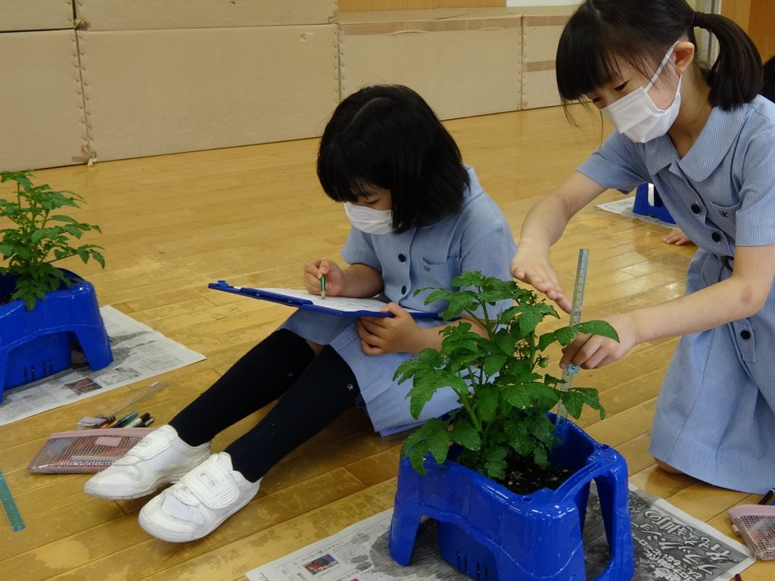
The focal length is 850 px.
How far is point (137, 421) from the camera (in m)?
1.486
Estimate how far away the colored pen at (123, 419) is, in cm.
149.4
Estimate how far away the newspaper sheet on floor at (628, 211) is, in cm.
288.4
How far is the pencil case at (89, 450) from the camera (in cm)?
140.9
